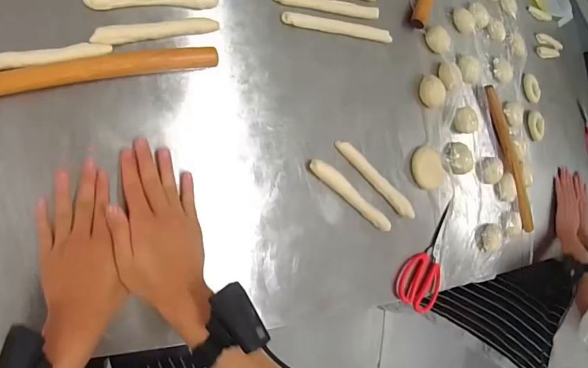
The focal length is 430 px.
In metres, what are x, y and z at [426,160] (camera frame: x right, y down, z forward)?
(0.218, -0.044, 0.672)

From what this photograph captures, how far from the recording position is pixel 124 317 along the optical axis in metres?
0.461

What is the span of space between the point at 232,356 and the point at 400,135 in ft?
1.384

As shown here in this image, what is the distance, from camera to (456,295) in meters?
0.960

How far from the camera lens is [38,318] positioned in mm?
405

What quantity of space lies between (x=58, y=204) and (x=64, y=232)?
3.3 cm

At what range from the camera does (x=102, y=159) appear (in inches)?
17.23

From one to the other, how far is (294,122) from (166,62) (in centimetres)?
18.4

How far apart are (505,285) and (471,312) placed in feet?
0.389

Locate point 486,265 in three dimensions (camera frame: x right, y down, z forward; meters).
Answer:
(0.385, 0.133, 0.762)

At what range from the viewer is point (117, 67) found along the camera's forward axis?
0.439 m

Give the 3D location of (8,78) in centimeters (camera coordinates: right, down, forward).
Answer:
(-29.8, -13.1, 38.4)

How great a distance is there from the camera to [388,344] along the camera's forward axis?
1795 millimetres

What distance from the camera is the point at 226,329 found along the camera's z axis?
0.390m

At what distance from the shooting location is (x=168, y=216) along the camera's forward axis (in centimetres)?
45.0

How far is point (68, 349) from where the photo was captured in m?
0.352
